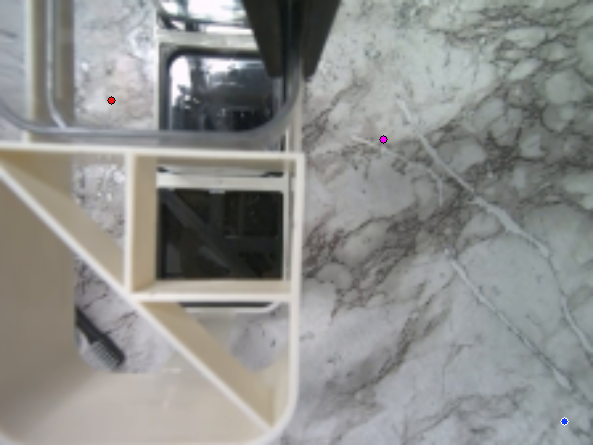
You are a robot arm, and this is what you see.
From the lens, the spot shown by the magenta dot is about 184 mm away.
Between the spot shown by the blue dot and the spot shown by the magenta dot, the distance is 238 mm.
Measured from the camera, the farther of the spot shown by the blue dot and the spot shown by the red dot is the spot shown by the blue dot.
